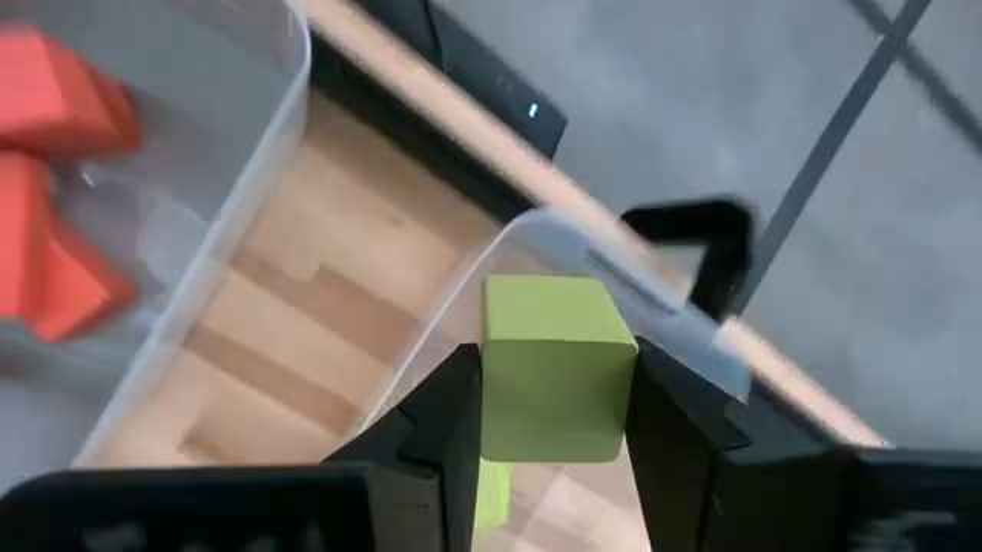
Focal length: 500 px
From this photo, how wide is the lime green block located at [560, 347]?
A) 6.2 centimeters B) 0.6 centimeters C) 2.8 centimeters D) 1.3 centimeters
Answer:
C
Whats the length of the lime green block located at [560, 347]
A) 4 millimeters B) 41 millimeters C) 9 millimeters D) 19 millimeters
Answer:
B
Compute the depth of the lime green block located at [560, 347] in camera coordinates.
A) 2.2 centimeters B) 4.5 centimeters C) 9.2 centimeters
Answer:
C
